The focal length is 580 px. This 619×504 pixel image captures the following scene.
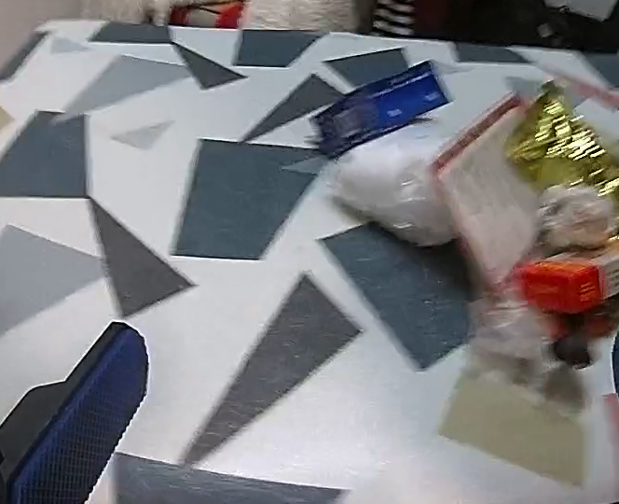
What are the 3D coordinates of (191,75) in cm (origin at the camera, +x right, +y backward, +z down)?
(-13.1, -59.2, -18.7)

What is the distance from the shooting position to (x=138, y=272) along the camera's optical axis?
38.1 cm

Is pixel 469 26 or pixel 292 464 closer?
pixel 292 464

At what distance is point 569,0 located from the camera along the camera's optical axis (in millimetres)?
1290

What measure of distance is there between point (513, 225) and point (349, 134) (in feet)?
0.492

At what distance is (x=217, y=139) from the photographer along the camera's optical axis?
1.651 ft

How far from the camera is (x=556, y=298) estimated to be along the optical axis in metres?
0.331

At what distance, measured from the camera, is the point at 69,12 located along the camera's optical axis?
1088 mm

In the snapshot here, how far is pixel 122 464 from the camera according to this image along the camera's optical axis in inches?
11.01

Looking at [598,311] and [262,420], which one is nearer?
[262,420]

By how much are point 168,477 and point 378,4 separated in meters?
0.776

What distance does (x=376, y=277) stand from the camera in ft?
1.262

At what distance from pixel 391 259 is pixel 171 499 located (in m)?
0.219

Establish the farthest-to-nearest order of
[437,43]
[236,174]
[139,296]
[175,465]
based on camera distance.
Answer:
1. [437,43]
2. [236,174]
3. [139,296]
4. [175,465]

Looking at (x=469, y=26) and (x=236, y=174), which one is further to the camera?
(x=469, y=26)

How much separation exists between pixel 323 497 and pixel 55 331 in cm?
19.1

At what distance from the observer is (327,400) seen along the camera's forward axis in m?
0.315

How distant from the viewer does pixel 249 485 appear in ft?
0.910

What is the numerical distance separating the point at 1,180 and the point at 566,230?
449 millimetres

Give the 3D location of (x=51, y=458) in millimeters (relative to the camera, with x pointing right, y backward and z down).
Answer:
(-42, -82, 34)

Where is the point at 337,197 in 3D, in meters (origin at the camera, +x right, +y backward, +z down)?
(0.021, -0.448, -0.043)

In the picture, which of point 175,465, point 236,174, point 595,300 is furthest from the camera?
point 236,174

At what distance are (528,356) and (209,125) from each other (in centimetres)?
35.1
